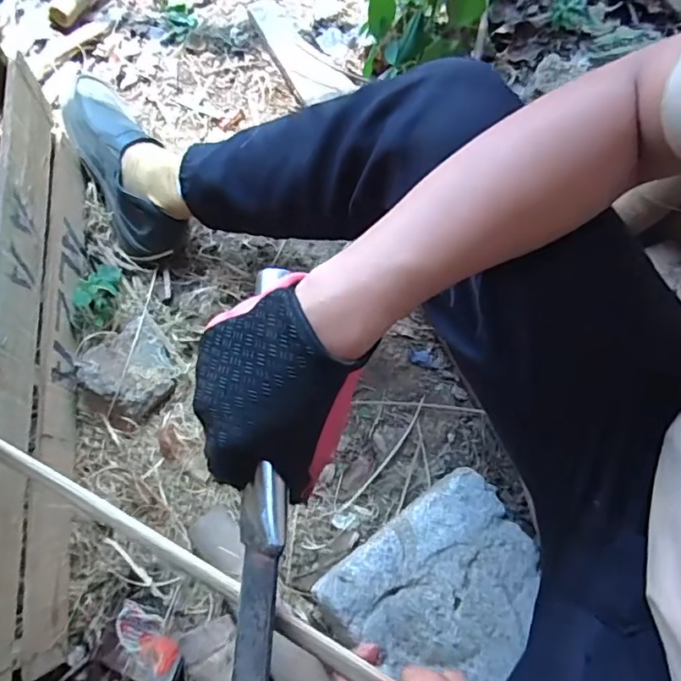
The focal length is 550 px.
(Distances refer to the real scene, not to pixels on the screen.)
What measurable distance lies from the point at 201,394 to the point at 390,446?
37.7 cm

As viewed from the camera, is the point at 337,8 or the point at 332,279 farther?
the point at 337,8

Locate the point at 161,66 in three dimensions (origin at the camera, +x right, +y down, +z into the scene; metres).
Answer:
(-0.275, -0.420, 0.820)

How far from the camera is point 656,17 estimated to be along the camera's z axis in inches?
34.82

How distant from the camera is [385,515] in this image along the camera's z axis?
0.630m

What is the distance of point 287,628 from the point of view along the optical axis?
0.337 meters

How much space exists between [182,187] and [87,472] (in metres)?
0.342

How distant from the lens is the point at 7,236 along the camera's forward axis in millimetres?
487

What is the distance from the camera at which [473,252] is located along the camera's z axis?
313mm

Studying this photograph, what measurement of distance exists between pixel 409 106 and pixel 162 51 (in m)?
0.589

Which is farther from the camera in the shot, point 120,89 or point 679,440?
point 120,89

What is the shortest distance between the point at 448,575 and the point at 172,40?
830 millimetres

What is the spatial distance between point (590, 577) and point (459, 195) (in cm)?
28.6

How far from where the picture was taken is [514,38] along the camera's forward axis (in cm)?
85.9

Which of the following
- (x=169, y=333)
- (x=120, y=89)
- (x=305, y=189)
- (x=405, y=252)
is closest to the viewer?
(x=405, y=252)

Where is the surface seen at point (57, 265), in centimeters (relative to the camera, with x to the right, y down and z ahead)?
(-32.2, -8.6, 60.8)

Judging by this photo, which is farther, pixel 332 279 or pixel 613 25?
pixel 613 25

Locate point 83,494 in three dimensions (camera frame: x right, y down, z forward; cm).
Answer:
(-18.1, 10.8, 38.0)

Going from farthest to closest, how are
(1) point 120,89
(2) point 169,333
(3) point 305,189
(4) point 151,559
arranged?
(1) point 120,89, (2) point 169,333, (4) point 151,559, (3) point 305,189

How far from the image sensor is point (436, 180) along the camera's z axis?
32.6 cm

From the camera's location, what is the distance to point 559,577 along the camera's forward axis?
0.404 meters

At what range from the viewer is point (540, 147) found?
314 millimetres

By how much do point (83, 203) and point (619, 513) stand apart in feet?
2.232
